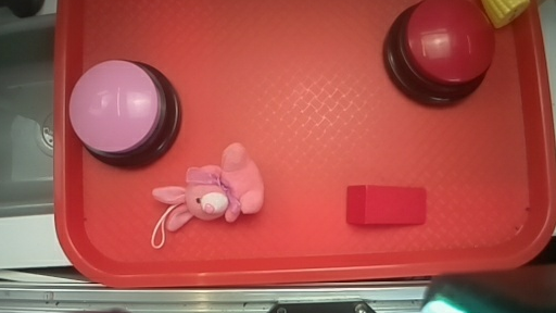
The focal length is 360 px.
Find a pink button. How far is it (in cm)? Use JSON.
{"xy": [114, 100], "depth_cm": 25.1}
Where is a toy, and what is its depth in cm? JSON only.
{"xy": [230, 190], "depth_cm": 26.4}
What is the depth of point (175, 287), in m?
0.278
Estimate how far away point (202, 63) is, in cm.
29.3
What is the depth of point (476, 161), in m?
0.298
